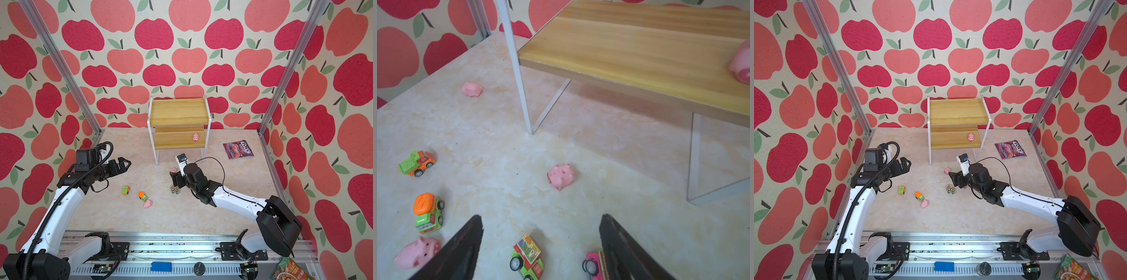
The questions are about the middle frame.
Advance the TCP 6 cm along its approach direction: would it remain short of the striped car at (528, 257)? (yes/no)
No
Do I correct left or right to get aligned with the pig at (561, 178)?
right
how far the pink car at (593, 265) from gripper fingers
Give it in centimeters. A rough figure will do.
14
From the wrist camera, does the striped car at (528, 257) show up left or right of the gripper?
left
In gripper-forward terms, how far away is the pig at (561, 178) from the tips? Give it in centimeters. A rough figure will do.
13
